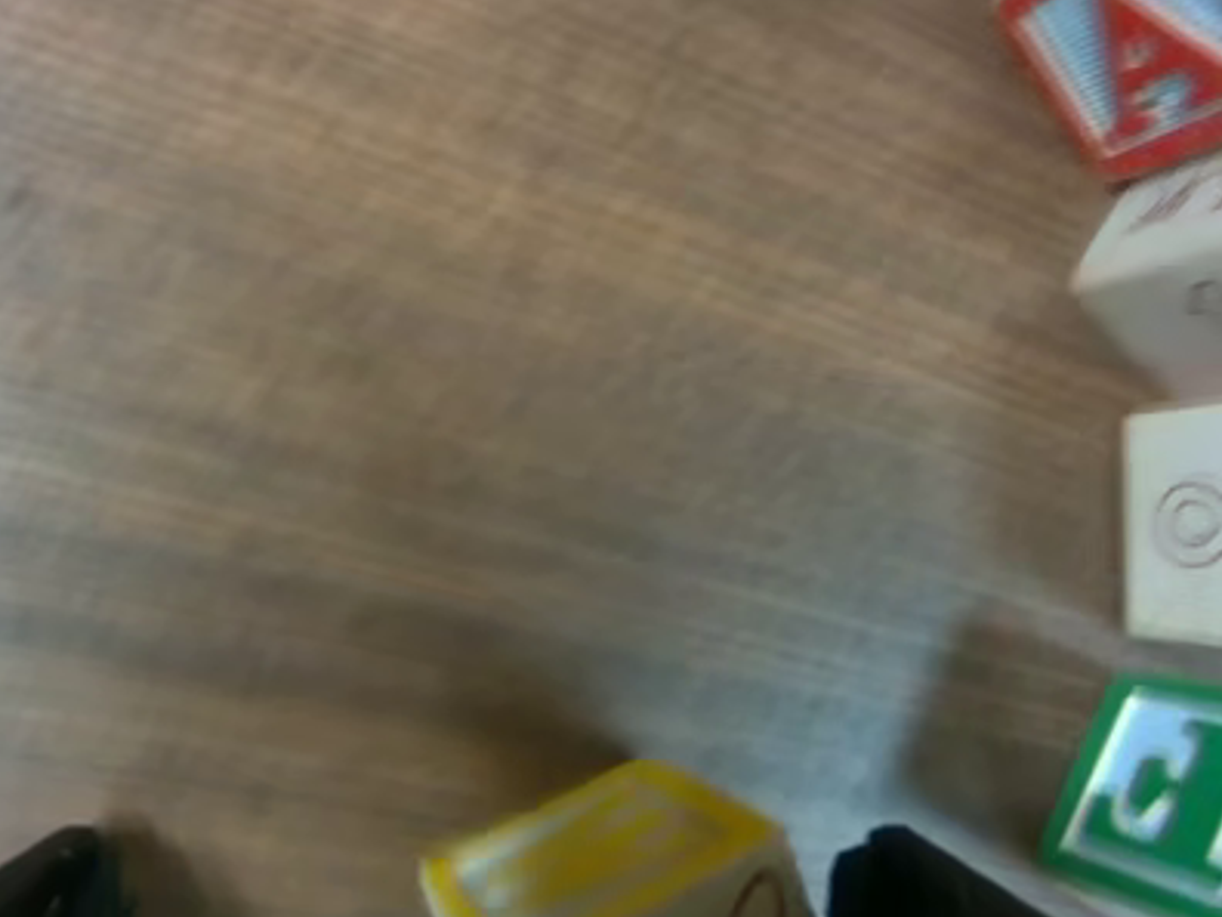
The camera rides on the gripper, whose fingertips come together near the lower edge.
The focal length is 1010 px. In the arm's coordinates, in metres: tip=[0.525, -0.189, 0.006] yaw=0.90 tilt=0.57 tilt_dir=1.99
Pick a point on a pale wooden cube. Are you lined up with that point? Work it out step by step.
Pale wooden cube: pixel (621, 909)
Where the gripper would land: (478, 881)
Offset right in the picture ≈ 0.009 m
Offset up in the picture ≈ 0.002 m
Picture right, in the arm's axes = (cos(yaw), sin(yaw)) = (cos(0.90), sin(0.90)) = (0.622, 0.783)
Picture up, in the arm's axes = (-sin(yaw), cos(yaw)) = (-0.783, 0.622)
Move = offset right · picture right + offset up · picture up = 0.009 · (0.622, 0.783) + 0.002 · (-0.783, 0.622) = (0.004, 0.008) m
Goal = tip + move = (0.525, -0.189) + (0.004, 0.008) = (0.529, -0.181) m
Distance to move = √(0.004² + 0.008²) = 0.009 m
Lined up (within 0.02 m)? 0.009 < 0.02, so yes
